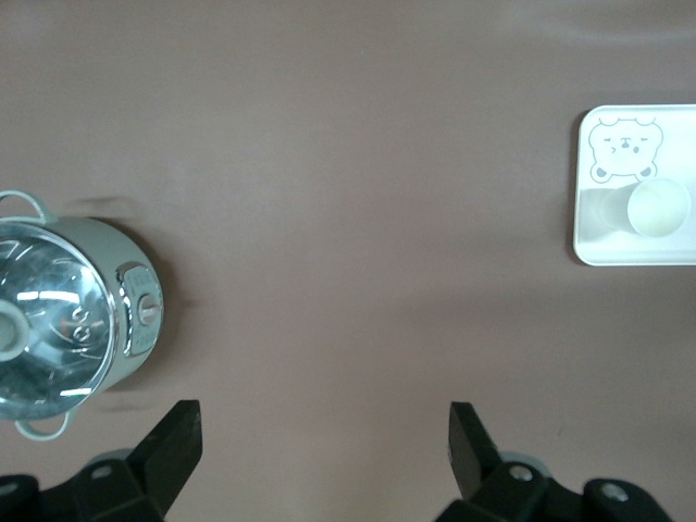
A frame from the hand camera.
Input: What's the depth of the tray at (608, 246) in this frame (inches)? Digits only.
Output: 23.6
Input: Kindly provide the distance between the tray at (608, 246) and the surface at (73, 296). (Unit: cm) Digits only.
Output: 74.5
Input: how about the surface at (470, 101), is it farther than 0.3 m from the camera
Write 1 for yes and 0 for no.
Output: 1
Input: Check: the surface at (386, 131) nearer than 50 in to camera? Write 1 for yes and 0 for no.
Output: 1
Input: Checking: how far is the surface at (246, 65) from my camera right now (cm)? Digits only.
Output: 58.5
